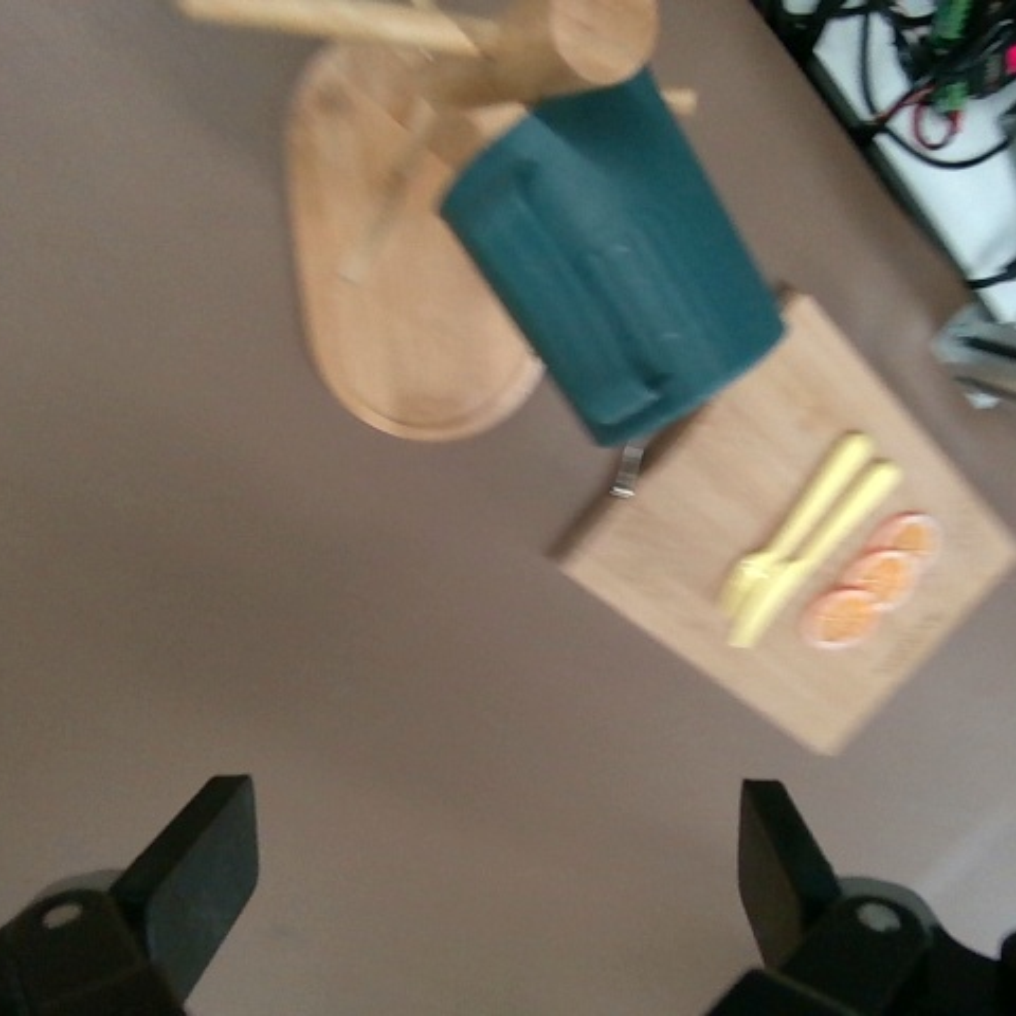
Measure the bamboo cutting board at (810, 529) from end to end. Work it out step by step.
Real size ~ 24.1 cm
Opposite edges: (687, 662), (912, 420)
Apparent size = sqrt((912 - 687)**2 + (662 - 420)**2) = 330 px
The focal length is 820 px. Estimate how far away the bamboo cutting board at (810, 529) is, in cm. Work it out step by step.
Depth = focal length * real size / apparent size = 820 * 24.1 / 330 = 59.9 cm
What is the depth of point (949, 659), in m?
0.728
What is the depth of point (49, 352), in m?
0.422
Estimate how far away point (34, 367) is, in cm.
42.3
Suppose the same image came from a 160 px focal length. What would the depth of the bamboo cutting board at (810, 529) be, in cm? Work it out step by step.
Depth = focal length * real size / apparent size = 160 * 24.1 / 330 = 11.7 cm
